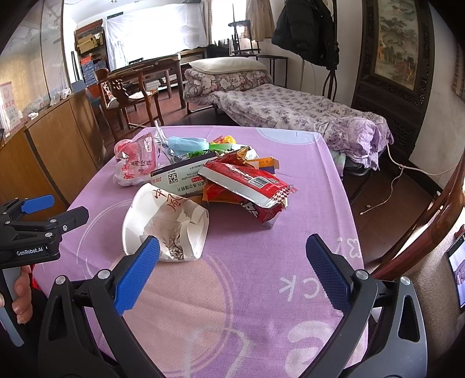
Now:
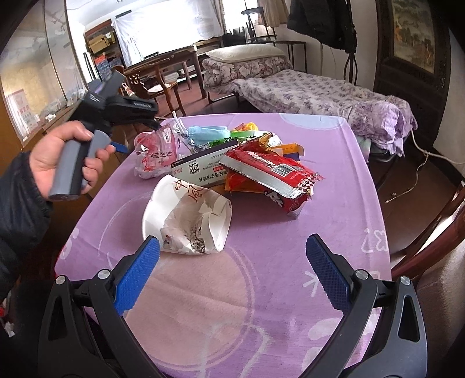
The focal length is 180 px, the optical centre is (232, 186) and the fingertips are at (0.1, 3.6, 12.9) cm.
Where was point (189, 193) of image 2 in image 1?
[168, 202]
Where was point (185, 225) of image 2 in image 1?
[164, 233]
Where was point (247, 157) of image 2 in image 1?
[224, 169]
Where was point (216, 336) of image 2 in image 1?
[198, 341]
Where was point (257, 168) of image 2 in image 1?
[234, 180]
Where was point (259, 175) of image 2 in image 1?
[236, 186]
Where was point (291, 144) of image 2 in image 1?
[267, 158]
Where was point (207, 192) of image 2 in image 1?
[186, 201]
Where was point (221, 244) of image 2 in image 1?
[198, 251]
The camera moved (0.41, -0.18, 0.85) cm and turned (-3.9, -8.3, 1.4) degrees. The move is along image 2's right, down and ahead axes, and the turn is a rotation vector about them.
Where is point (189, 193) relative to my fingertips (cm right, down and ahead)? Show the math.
Same point in image 1: (168, 202)
Lens distortion: small
Corrected for the turn = (168, 202) rotated by (3.9, 8.3, -1.4) degrees = (197, 190)
Shift in x = 197 − 189 = 8 px, too small to triangulate
Depth ≈ 19.3 cm
Right of the camera ≈ -4.8 cm
Down from the camera ≈ 0.8 cm
From the fingertips = (right, down, depth) − fingertips = (-4.8, 0.8, 19.3) − (0.1, 3.6, 12.9) = (-4.9, -2.8, 6.4) cm
Would the fingertips close on that exact spot? no
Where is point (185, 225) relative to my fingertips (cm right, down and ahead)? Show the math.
Same point in image 1: (164, 233)
Lens distortion: small
Corrected for the turn = (164, 233) rotated by (3.9, 8.3, -1.4) degrees = (194, 220)
Shift in x = 194 − 185 = 9 px, too small to triangulate
Depth ≈ 18.2 cm
Right of the camera ≈ -5.0 cm
Down from the camera ≈ 4.1 cm
From the fingertips = (right, down, depth) − fingertips = (-5.0, 4.1, 18.2) − (0.1, 3.6, 12.9) = (-5.1, 0.5, 5.3) cm
Would the fingertips close on that exact spot? no
